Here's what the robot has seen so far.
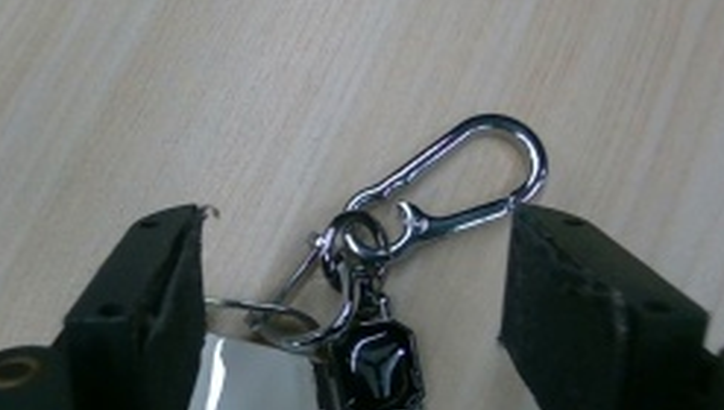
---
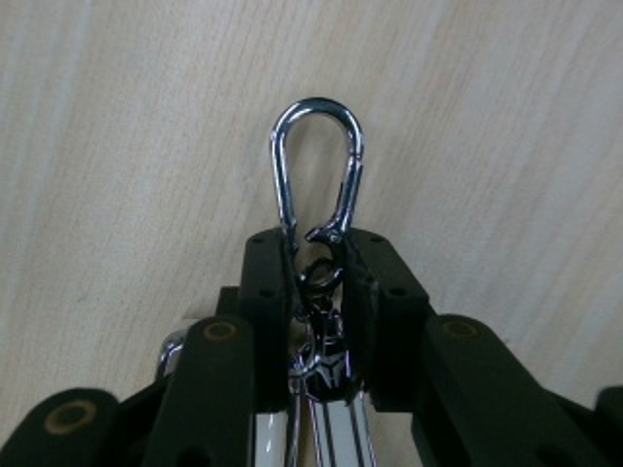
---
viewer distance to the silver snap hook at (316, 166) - 10.7 cm
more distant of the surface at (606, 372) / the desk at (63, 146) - the surface at (606, 372)
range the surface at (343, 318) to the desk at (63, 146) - 8.3 cm
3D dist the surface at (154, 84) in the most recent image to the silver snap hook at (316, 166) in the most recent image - 4.6 cm
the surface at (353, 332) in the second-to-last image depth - 12.3 cm
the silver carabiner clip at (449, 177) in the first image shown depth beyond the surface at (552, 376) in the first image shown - 5.0 cm
